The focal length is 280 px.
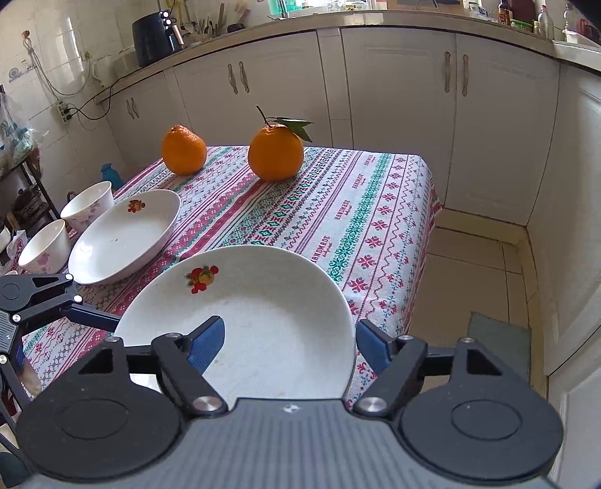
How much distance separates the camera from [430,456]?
0.04 m

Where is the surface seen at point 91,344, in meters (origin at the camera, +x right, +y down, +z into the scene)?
(-0.205, 0.088, 0.225)

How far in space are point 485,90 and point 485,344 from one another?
2.613 ft

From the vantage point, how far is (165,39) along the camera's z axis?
1.01 meters

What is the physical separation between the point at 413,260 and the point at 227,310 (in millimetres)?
184

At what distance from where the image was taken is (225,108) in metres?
1.12

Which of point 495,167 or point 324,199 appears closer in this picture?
point 324,199

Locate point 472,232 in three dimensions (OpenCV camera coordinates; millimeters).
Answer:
(755, -109, 983)

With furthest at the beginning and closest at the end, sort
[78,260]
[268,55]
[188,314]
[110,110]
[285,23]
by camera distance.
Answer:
[110,110] > [268,55] > [285,23] > [78,260] > [188,314]

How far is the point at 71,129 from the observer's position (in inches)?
49.90

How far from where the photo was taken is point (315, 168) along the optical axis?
0.41 meters

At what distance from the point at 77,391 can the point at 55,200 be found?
1992 millimetres

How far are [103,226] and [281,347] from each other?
0.35 m

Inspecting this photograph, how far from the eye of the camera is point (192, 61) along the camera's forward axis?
38.95 inches

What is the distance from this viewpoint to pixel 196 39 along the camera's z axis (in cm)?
124.5

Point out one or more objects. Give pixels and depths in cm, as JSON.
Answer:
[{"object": "patterned tablecloth", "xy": [357, 210], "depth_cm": 32.0}, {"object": "countertop", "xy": [262, 26], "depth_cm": 75.0}, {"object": "black air fryer", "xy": [156, 37], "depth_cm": 98.0}]

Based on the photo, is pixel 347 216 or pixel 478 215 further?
pixel 478 215

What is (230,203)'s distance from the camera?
373 mm
